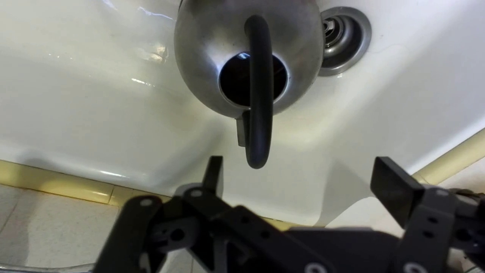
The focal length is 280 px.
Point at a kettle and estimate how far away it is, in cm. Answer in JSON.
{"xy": [258, 66], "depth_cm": 23.4}
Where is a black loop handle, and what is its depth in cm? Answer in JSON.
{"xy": [256, 116], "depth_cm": 23.4}
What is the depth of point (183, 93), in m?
0.457
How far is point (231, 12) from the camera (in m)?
0.278
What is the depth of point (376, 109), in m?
0.446
